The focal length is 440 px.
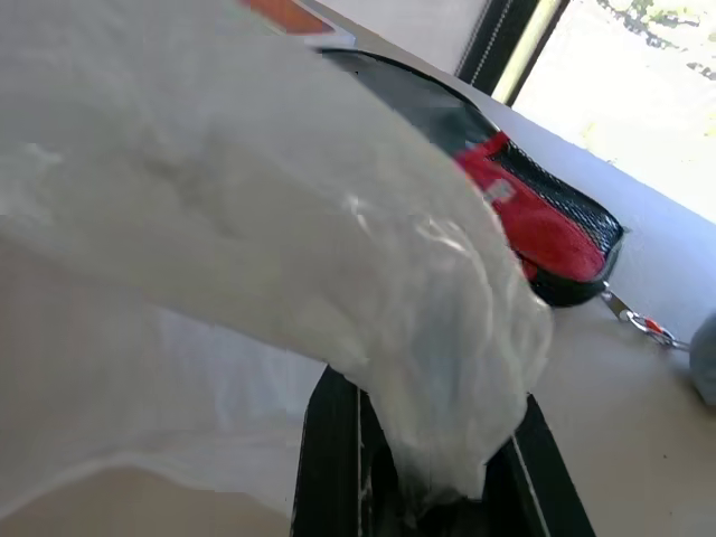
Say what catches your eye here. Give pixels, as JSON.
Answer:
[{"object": "black-and-red pouch", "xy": [526, 213]}, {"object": "plastic bag", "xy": [257, 224]}, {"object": "table", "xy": [625, 415]}]

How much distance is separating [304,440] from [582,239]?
0.828 ft

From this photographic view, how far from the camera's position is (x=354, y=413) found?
6.4 centimetres

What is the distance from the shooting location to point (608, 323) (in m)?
0.253

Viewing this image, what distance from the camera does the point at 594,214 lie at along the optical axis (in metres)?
0.300

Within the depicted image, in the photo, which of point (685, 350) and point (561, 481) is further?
point (685, 350)

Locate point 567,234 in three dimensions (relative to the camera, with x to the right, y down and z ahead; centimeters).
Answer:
(13.0, -2.1, 26.5)

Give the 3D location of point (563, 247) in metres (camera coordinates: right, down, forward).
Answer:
(0.123, -0.012, 0.255)

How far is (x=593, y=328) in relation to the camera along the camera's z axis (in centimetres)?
24.8

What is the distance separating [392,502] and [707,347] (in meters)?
0.250

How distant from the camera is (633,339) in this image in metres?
0.250

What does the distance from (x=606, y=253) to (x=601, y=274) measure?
0.99 inches

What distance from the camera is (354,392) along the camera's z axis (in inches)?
2.62

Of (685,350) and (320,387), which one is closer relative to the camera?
(320,387)

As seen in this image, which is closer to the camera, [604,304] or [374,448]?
[374,448]

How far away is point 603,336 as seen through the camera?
246 millimetres

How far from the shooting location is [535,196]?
29.2 cm

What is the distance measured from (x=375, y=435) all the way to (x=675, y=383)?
245mm
